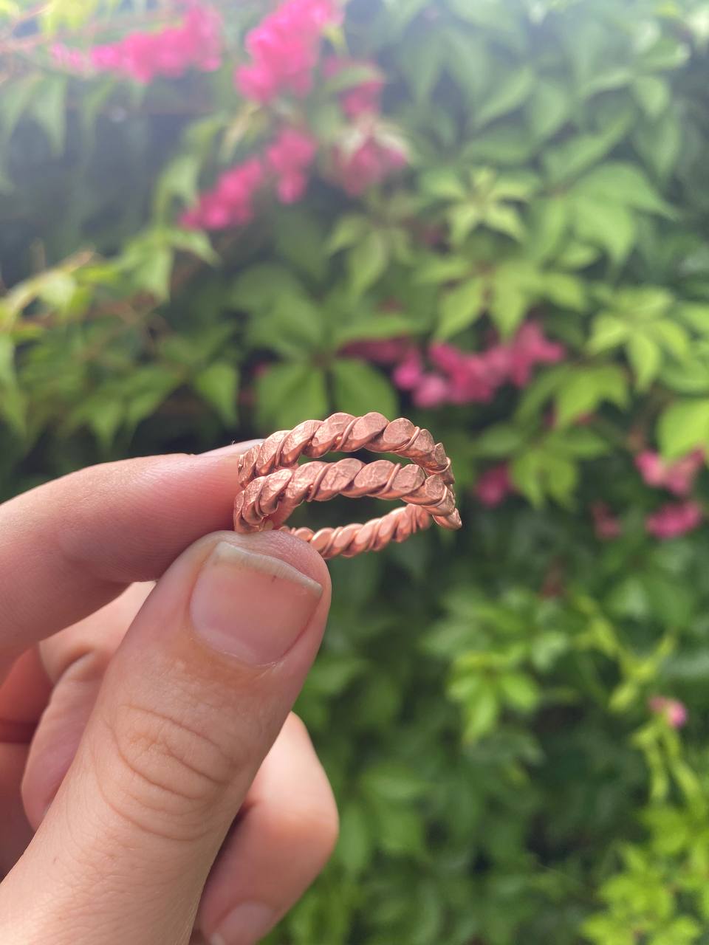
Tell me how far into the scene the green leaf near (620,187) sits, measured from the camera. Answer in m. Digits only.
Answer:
0.559
